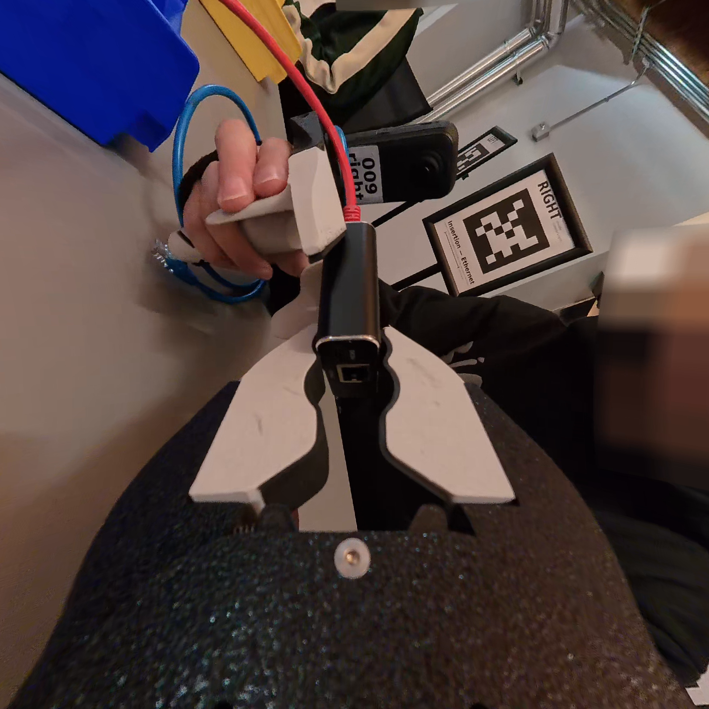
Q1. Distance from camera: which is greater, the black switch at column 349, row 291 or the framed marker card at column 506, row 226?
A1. framed marker card

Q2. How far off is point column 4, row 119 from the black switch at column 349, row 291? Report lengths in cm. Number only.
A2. 23.4

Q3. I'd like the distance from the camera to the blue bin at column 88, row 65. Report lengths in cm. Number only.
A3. 17.3

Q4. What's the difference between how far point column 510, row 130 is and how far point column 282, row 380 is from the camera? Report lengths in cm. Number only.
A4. 284.7

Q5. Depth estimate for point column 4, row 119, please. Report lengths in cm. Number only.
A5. 16.9

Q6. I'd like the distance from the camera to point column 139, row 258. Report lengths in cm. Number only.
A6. 21.4

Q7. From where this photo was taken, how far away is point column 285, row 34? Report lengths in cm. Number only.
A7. 50.9

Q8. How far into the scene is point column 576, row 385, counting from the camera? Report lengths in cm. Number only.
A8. 37.3

